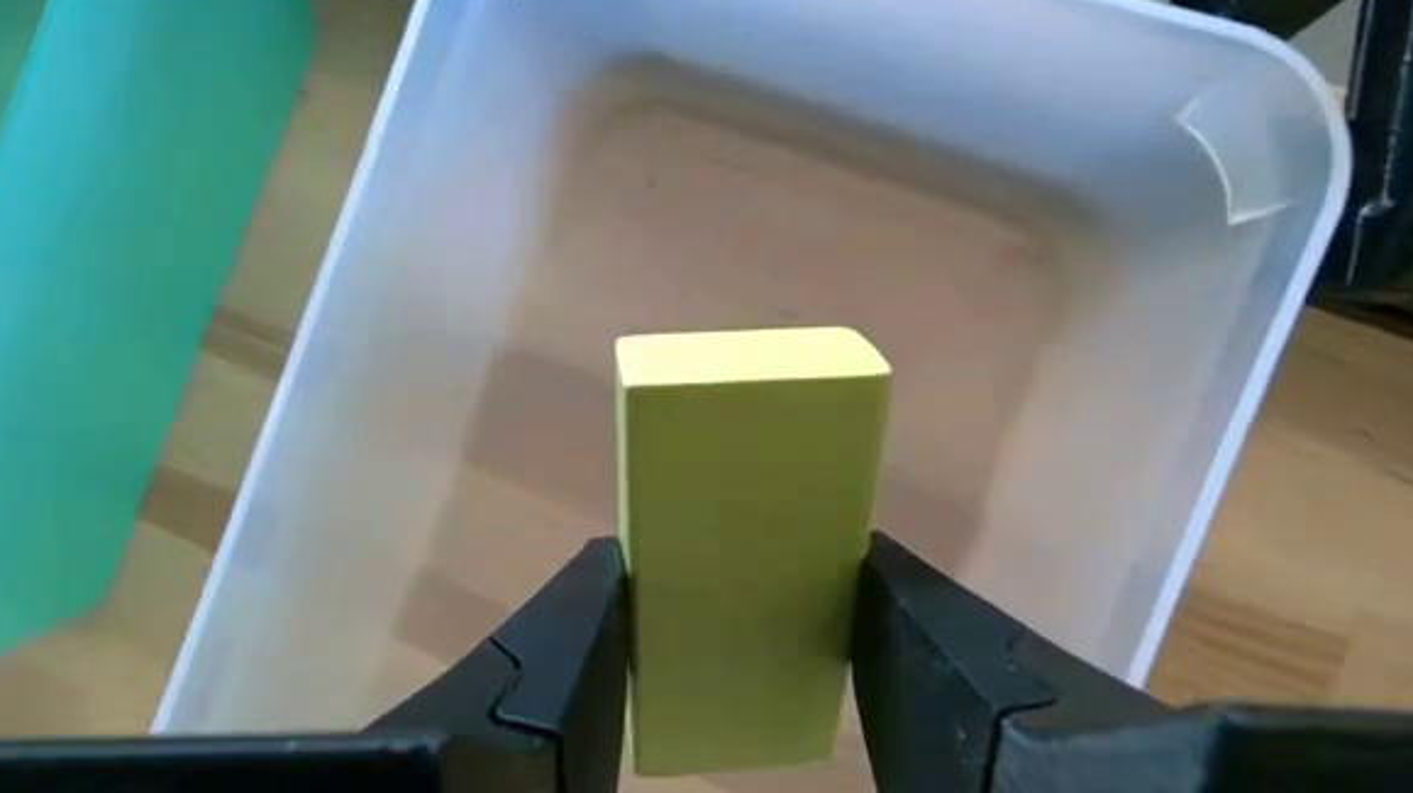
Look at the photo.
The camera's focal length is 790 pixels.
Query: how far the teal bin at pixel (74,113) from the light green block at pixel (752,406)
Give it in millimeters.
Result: 130 millimeters
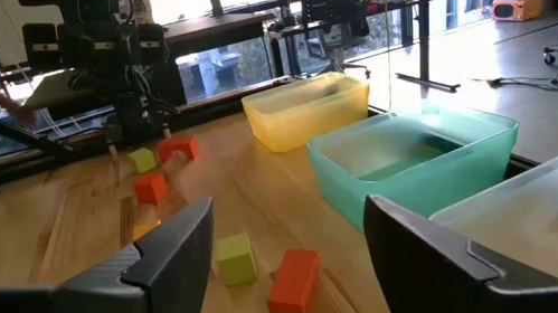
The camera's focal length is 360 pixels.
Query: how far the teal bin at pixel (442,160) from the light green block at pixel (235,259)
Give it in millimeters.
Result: 206 millimeters
